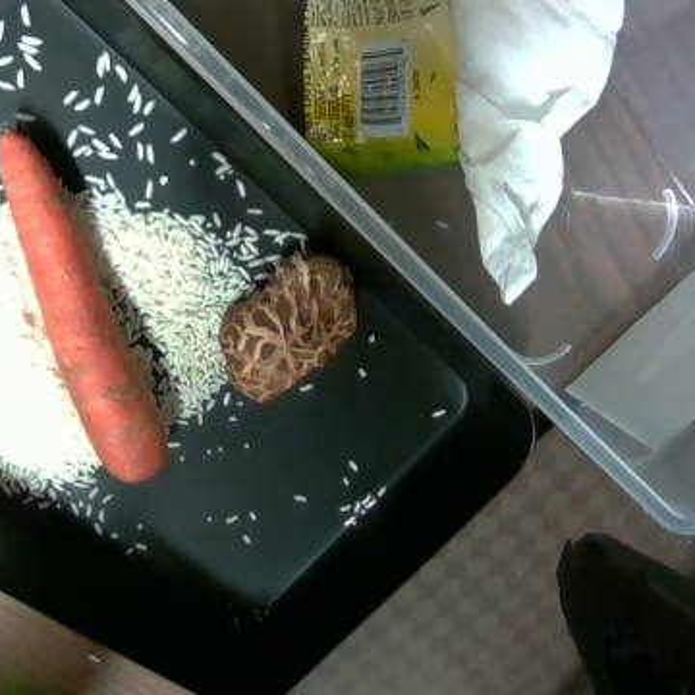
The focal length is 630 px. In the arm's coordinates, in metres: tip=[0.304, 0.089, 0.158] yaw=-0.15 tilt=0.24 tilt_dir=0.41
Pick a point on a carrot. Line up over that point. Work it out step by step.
Carrot: at (111, 394)
Spot straight below the gripper: (179, 299)
Offset right in the picture ≈ -0.027 m
Offset up in the picture ≈ -0.028 m
Picture right, in the arm's axes = (cos(yaw), sin(yaw)) = (cos(-0.15), sin(-0.15)) = (0.989, -0.149)
Picture up, in the arm's axes = (-sin(yaw), cos(yaw)) = (0.149, 0.989)
Move = offset right · picture right + offset up · picture up = -0.027 · (0.989, -0.149) + (-0.028) · (0.149, 0.989) = (-0.031, -0.024) m
New position = tip + move = (0.304, 0.089) + (-0.031, -0.024) = (0.273, 0.065) m
Length of the move = √((-0.031)² + (-0.024)²) = 0.039 m
Already lined up (within 0.02 m)? 0.039 ≥ 0.02, so no
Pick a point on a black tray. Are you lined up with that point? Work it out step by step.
Black tray: at (226, 611)
Spot straight below the gripper: (179, 299)
Offset right in the picture ≈ 0.018 m
Offset up in the picture ≈ -0.160 m
Picture right, in the arm's axes = (cos(yaw), sin(yaw)) = (cos(-0.15), sin(-0.15)) = (0.989, -0.149)
Picture up, in the arm's axes = (-sin(yaw), cos(yaw)) = (0.149, 0.989)
Move = offset right · picture right + offset up · picture up = 0.018 · (0.989, -0.149) + (-0.160) · (0.149, 0.989) = (-0.006, -0.161) m
New position = tip + move = (0.304, 0.089) + (-0.006, -0.161) = (0.298, -0.072) m
Length of the move = √((-0.006)² + (-0.161)²) = 0.161 m
Lined up (within 0.02 m)? 0.161 ≥ 0.02, so no
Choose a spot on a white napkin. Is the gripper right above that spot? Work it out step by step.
White napkin: at (535, 45)
Spot straight below the gripper: (179, 299)
Offset right in the picture ≈ 0.126 m
Offset up in the picture ≈ 0.093 m
Picture right, in the arm's axes = (cos(yaw), sin(yaw)) = (cos(-0.15), sin(-0.15)) = (0.989, -0.149)
Picture up, in the arm's axes = (-sin(yaw), cos(yaw)) = (0.149, 0.989)
Move = offset right · picture right + offset up · picture up = 0.126 · (0.989, -0.149) + 0.093 · (0.149, 0.989) = (0.138, 0.073) m
New position = tip + move = (0.304, 0.089) + (0.138, 0.073) = (0.442, 0.162) m
Length of the move = √(0.138² + 0.073²) = 0.156 m
Lined up (within 0.02 m)? 0.156 ≥ 0.02, so no
